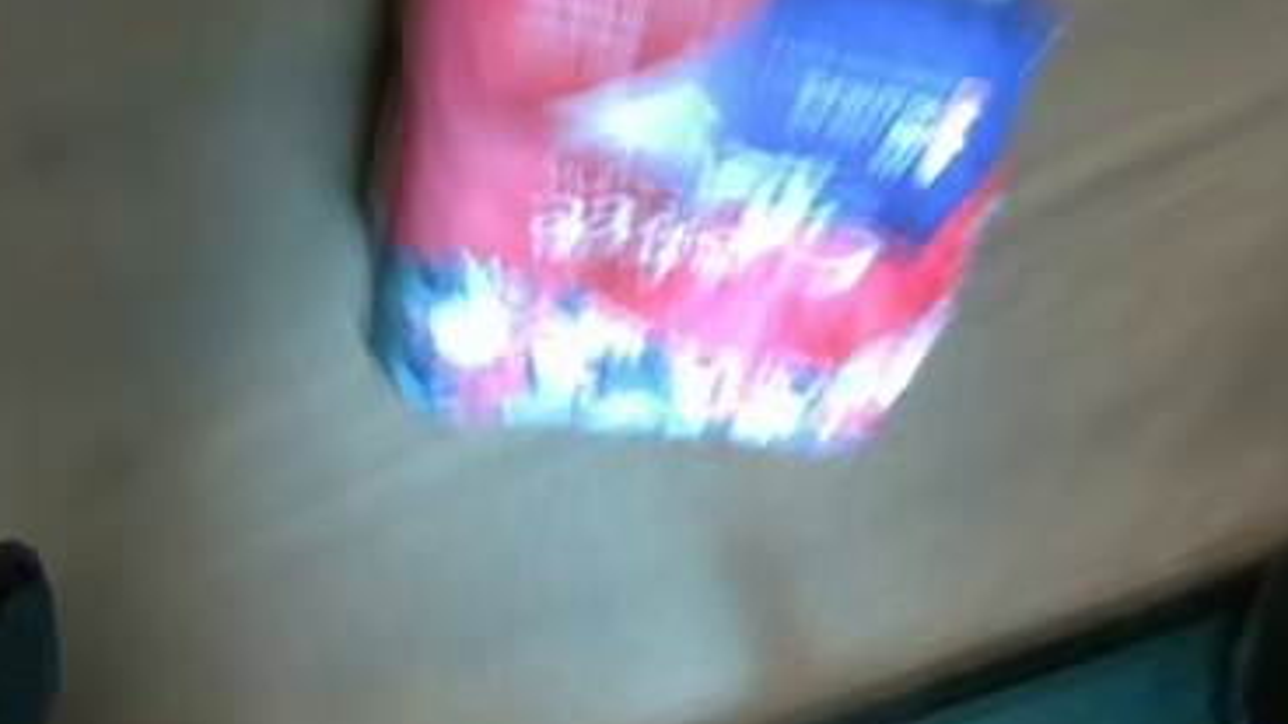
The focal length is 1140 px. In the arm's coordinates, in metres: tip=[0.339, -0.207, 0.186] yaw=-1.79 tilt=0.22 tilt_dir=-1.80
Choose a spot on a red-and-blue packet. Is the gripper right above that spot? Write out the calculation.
Red-and-blue packet: pixel (733, 40)
Going straight down, the gripper lands at: (462, 54)
Error right in the image: about 0.051 m
Error up in the image: about 0.004 m
Image right, in the arm's axes = (cos(yaw), sin(yaw)) = (cos(-1.79), sin(-1.79)) = (-0.217, -0.976)
Image up, in the arm's axes = (-sin(yaw), cos(yaw)) = (0.976, -0.217)
Move = error right * image right + error up * image up = 0.051 * (-0.217, -0.976) + 0.004 * (0.976, -0.217) = (-0.007, -0.051) m
Goal = tip + move = (0.339, -0.207) + (-0.007, -0.051) = (0.332, -0.258) m
Distance to move = sqrt((-0.007)^2 + (-0.051)^2) = 0.051 m
Lined up (within 0.02 m)? 0.051 >= 0.02, so no
